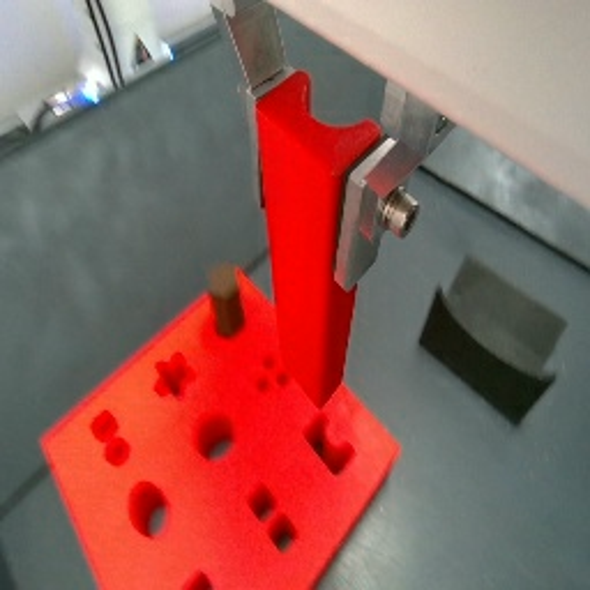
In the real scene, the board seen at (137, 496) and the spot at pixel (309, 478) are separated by 0.148m, point to point.
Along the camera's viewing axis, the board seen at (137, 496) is 0.307m out.
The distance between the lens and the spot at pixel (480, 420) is 0.381m.
